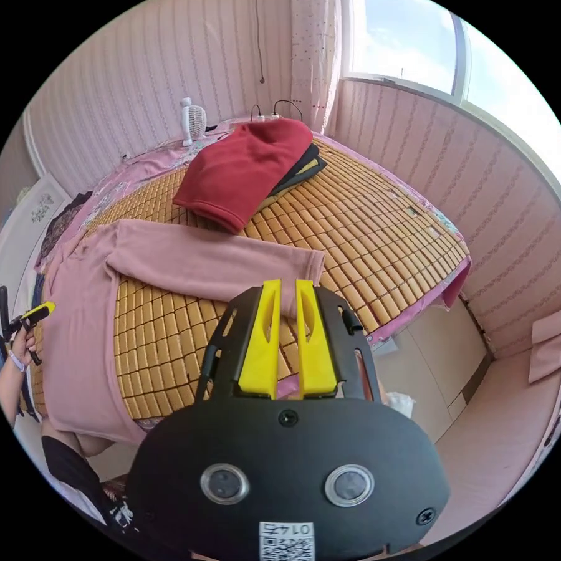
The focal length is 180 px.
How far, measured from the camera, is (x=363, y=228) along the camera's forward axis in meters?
0.317

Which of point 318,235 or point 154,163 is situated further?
point 154,163

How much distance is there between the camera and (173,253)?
0.307m

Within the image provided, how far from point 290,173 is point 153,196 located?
0.486 m

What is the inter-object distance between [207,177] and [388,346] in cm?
91.8

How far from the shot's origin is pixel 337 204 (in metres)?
0.360

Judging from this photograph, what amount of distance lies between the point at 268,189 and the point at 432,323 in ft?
3.358

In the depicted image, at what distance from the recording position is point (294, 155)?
325mm

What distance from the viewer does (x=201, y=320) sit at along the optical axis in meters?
0.248

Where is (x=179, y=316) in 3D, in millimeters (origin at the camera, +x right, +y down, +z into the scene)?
(-163, 58, 253)

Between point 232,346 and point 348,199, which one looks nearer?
point 232,346

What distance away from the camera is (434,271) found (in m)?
0.256

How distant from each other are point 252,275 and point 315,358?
21.8 cm

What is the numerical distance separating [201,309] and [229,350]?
21.1 cm

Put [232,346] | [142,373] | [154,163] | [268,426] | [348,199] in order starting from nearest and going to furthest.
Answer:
[268,426], [232,346], [142,373], [348,199], [154,163]

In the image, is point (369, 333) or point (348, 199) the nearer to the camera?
point (369, 333)

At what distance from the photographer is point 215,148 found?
1.100ft

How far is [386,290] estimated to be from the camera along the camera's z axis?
0.804ft

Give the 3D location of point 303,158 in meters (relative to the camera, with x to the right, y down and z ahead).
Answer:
(0.054, -0.300, 0.367)

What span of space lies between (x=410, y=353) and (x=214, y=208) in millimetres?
957

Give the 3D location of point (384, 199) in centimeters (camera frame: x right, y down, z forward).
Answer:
(26.1, -20.8, 36.9)

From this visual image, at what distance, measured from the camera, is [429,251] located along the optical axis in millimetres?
279

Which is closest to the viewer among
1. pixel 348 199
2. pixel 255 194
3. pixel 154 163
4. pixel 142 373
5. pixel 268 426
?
pixel 268 426
